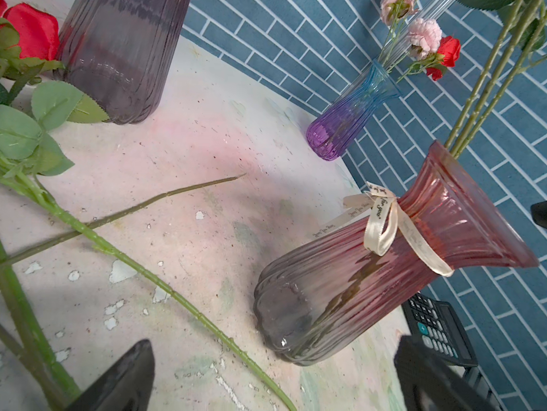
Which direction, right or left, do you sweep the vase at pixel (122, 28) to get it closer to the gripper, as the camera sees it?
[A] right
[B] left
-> A
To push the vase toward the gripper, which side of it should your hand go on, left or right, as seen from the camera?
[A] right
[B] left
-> B
